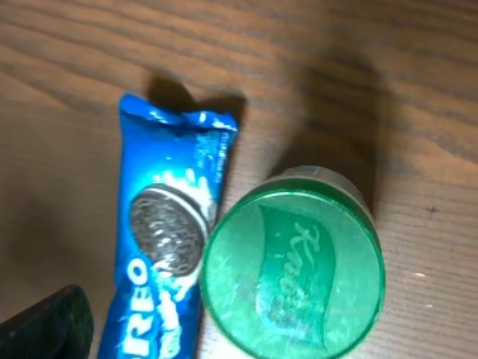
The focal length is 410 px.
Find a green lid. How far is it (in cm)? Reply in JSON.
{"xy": [294, 267], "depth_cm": 14.1}
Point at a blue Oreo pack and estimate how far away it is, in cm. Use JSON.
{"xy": [178, 144], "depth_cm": 20.5}
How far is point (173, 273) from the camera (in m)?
0.21
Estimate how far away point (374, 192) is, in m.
0.22
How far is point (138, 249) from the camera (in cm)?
20.8
